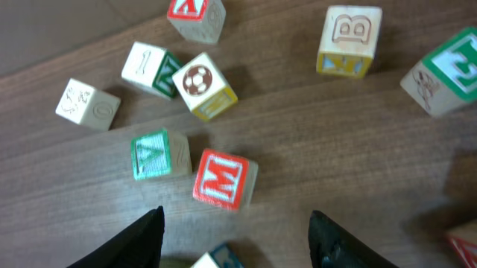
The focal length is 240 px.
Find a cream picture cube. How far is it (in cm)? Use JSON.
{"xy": [88, 106], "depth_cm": 18.5}
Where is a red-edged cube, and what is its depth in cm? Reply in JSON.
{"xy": [227, 172], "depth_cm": 14.3}
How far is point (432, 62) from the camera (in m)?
0.124
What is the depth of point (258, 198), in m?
0.165
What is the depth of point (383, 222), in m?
0.142
